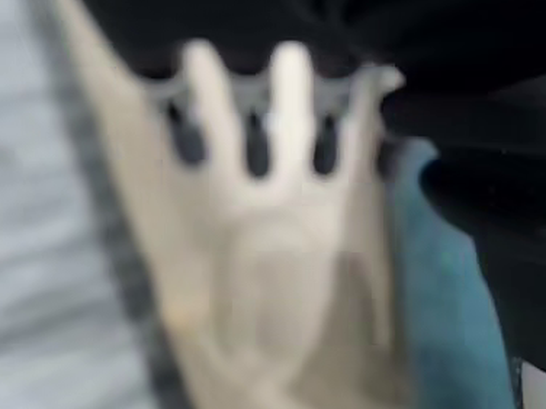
Operator: Checking: how far is the surface at [474, 151] from my camera right now?
A: 0.081 m B: 0.046 m C: 0.141 m
Robot: A
Operator: how far behind the surface at [106, 7], depth-wise, is the surface at [54, 212]?
A: 4.146 m B: 0.559 m C: 2.126 m D: 1.090 m
Robot: B
Operator: Need depth of the surface at [510, 240] from the camera.
A: 0.049 m B: 0.114 m C: 0.032 m D: 0.075 m
Robot: D
Operator: How far off is the surface at [106, 7] from the surface at [474, 151]?
A: 0.078 m B: 0.013 m C: 0.043 m D: 0.024 m
Robot: A
Operator: Depth estimate for the surface at [121, 348], please.
A: 0.360 m B: 1.124 m C: 0.636 m D: 1.988 m
Robot: C
Operator: I'd like the distance from the camera to the surface at [462, 157].
A: 0.141 m B: 0.084 m
Robot: B
Operator: Give the depth of the surface at [446, 212] relative to the camera.
A: 0.088 m B: 0.178 m
Robot: A
